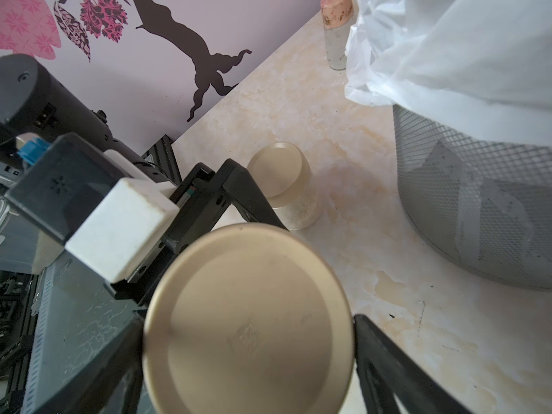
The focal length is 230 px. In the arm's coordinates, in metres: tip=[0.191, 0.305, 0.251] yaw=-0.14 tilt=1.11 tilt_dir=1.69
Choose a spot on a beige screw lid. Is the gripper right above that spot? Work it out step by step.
Beige screw lid: at (242, 273)
Going straight down, the gripper lands at: (252, 331)
Gap right in the picture ≈ 0.004 m
Gap up in the picture ≈ 0.018 m
Picture right, in the arm's axes = (cos(yaw), sin(yaw)) = (cos(-0.14), sin(-0.14)) = (0.990, -0.140)
Picture up, in the arm's axes = (-sin(yaw), cos(yaw)) = (0.140, 0.990)
Move = gap right × picture right + gap up × picture up = 0.004 × (0.990, -0.140) + 0.018 × (0.140, 0.990) = (0.006, 0.017) m
New position = tip + move = (0.191, 0.305) + (0.006, 0.017) = (0.197, 0.322) m
Distance to move = √(0.006² + 0.017²) = 0.018 m
Lined up (within 0.02 m)? 0.018 < 0.02, so yes
